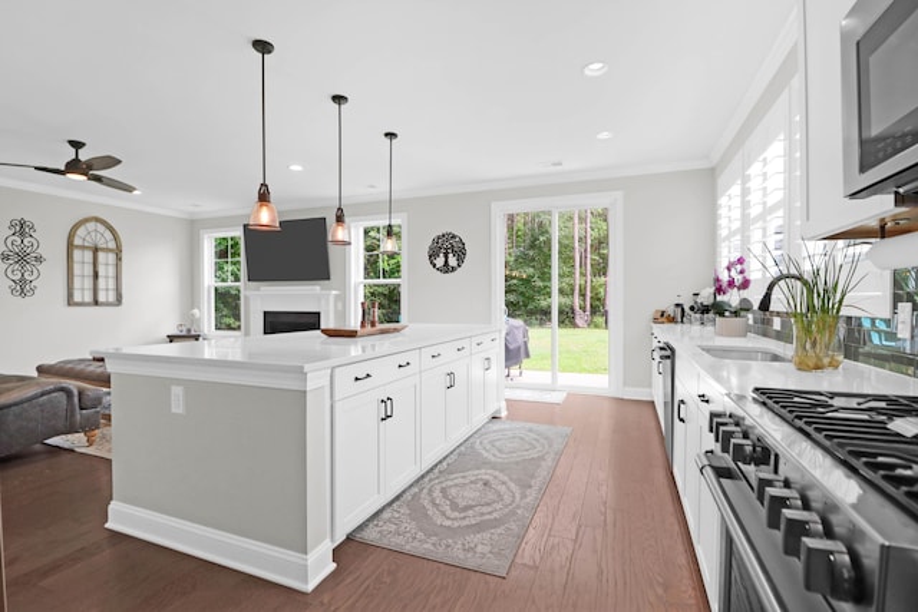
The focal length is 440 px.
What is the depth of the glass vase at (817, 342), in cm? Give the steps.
Edges: (817, 314), (817, 370)
Real size ≈ 20.6 cm
Apparent size = 370 - 314 = 56 px
Depth = focal length * real size / apparent size = 440 * 20.6 / 56 = 161.9 cm
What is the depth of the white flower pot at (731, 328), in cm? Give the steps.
Edges: (714, 326), (747, 327)
Real size ≈ 22.0 cm
Apparent size = sqrt((747 - 714)^2 + (327 - 326)^2) = 33 px
Depth = focal length * real size / apparent size = 440 * 22.0 / 33 = 293.3 cm
